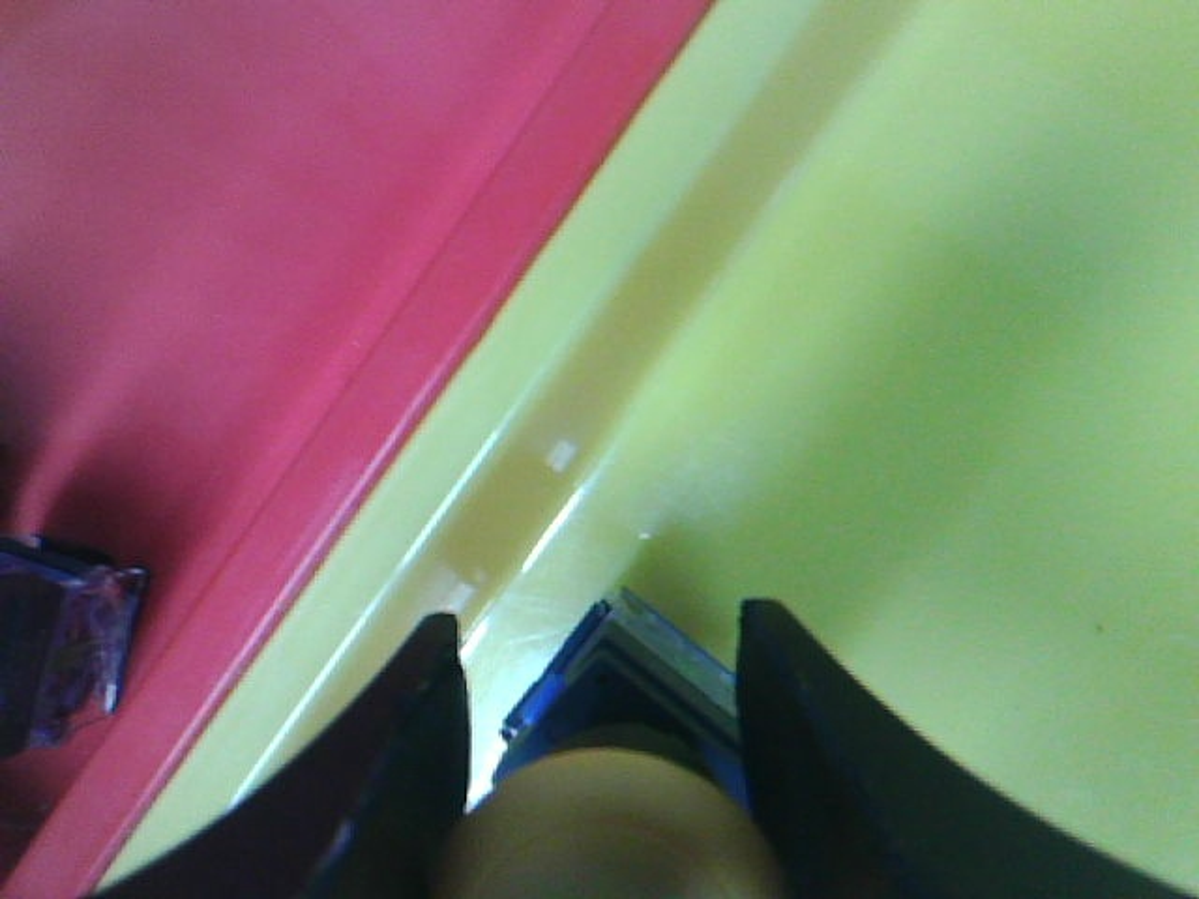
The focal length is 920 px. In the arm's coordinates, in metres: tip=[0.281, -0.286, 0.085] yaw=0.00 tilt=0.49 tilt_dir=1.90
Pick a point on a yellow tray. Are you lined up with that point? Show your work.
Yellow tray: pixel (847, 354)
Spot straight below the gripper: (648, 649)
Gap right in the image ≈ 0.035 m
Gap up in the image ≈ 0.051 m
Image right, in the arm's axes = (cos(yaw), sin(yaw)) = (cos(0.00), sin(0.00)) = (1.000, 0.000)
Image up, in the arm's axes = (-sin(yaw), cos(yaw)) = (0.000, 1.000)
Move = gap right × image right + gap up × image up = 0.035 × (1.000, 0.000) + 0.051 × (0.000, 1.000) = (0.035, 0.051) m
Goal = tip + move = (0.281, -0.286) + (0.035, 0.051) = (0.316, -0.235) m
Length of the move = √(0.035² + 0.051²) = 0.062 m
Lined up (within 0.02 m)? 0.062 ≥ 0.02, so no
